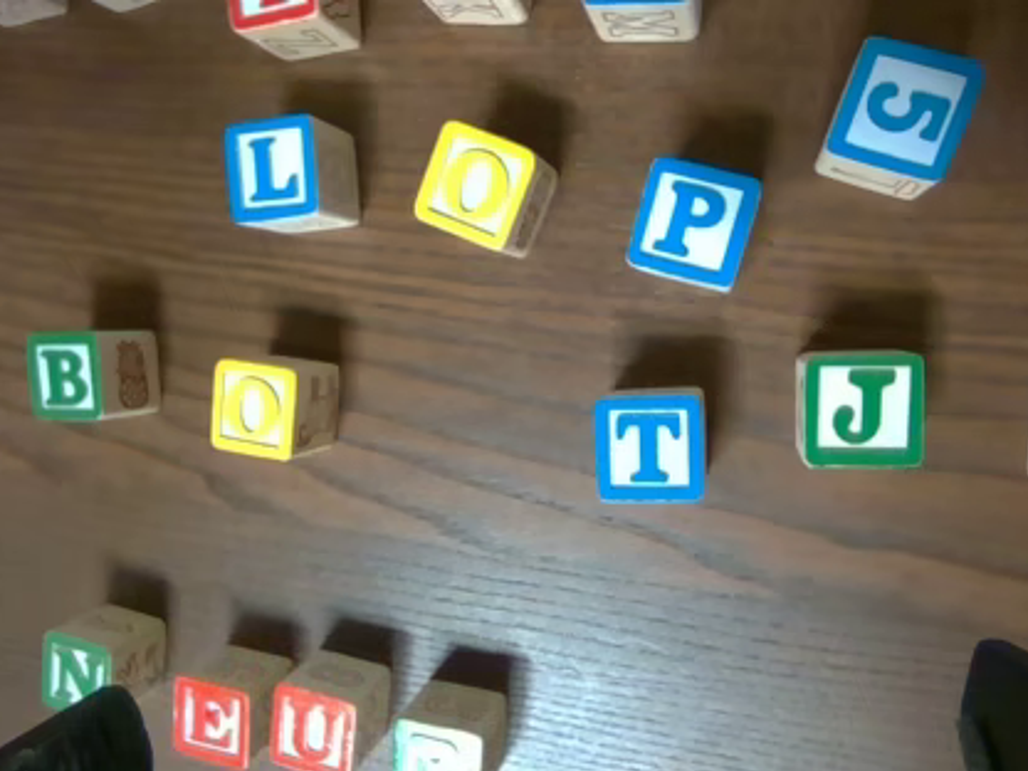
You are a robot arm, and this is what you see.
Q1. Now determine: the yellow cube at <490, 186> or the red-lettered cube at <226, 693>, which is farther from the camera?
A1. red-lettered cube

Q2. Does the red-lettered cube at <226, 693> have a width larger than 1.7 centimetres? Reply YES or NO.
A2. YES

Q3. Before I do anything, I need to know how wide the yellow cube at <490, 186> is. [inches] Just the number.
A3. 1.5

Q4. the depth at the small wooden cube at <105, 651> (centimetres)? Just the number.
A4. 28.8

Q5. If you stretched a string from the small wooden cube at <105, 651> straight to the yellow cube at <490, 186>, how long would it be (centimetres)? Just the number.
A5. 21.4

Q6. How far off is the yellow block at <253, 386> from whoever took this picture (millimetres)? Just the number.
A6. 257

